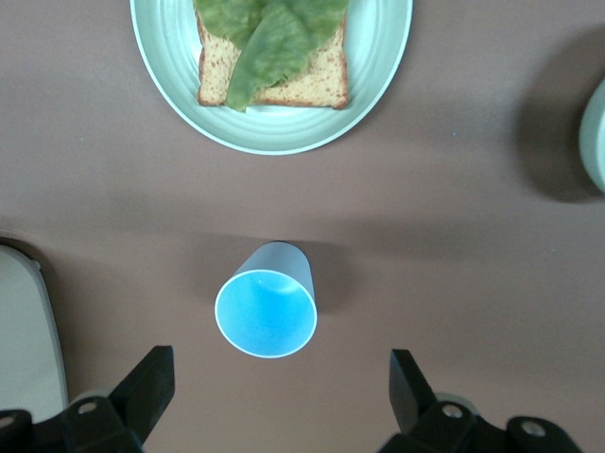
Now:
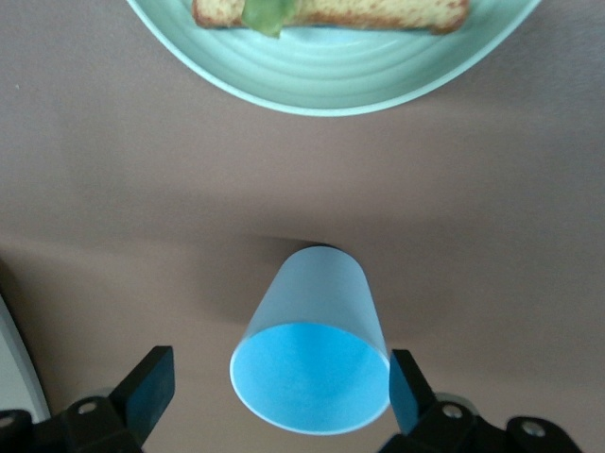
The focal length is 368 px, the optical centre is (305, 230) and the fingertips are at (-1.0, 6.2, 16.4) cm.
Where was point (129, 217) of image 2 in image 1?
[146, 225]
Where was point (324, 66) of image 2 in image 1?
[274, 127]
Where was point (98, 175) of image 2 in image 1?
[128, 195]
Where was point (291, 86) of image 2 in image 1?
[255, 138]
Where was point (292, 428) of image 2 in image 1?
[260, 355]
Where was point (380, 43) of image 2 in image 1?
[305, 114]
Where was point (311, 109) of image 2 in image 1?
[267, 150]
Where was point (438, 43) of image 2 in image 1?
[337, 114]
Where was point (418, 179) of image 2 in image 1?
[336, 195]
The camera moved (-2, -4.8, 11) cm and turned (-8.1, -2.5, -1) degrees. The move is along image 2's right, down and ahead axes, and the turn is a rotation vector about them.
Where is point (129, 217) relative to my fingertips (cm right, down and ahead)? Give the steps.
In image 1: (146, 225)
Lens distortion: small
Corrected for the turn = (146, 225) rotated by (8.1, 2.5, 1) degrees = (163, 170)
Shift in y = 170 − 217 = -47 px
Pixels from centre = 170 − 230 = -60 px
Depth = (focal length × move down − pixels from centre × move ahead) ÷ shift = (368 × (-4.8) − (-60) × 11) ÷ (-47) = (-1766.4 − (-660)) ÷ (-47) = -1106.4 ÷ (-47) = 23.5 cm
Right of the camera = (x − centre x) × depth ÷ focal length = (129 − 305) × 23.5 ÷ 368 = -11.2 cm
Down from the camera = (y − centre y) × depth ÷ focal length = (217 − 230) × 23.5 ÷ 368 = -0.8 cm
From the fingertips = (right, down, depth) − fingertips = (-11.2, -0.8, 23.5) − (-1.0, 6.2, 16.4) = (-10.2, -7.0, 7.1) cm
Is that point where the fingertips would close? no
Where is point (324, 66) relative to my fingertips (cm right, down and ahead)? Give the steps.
In image 1: (274, 127)
Lens distortion: small
Corrected for the turn = (274, 127) rotated by (8.1, 2.5, 1) degrees = (291, 68)
Shift in x = 291 − 324 = -33 px
Pixels from centre = 291 − 305 = -14 px
Depth = (focal length × move right − pixels from centre × move ahead) ÷ shift = (368 × (-2) − (-14) × 11) ÷ (-33) = (-736 − (-154)) ÷ (-33) = -582 ÷ (-33) = 17.6 cm
Right of the camera = (x − centre x) × depth ÷ focal length = (324 − 305) × 17.6 ÷ 368 = 0.9 cm
Down from the camera = (y − centre y) × depth ÷ focal length = (66 − 230) × 17.6 ÷ 368 = -7.8 cm
From the fingertips = (right, down, depth) − fingertips = (0.9, -7.8, 17.6) − (-1.0, 6.2, 16.4) = (1.9, -14.0, 1.2) cm
Is that point where the fingertips would close? no
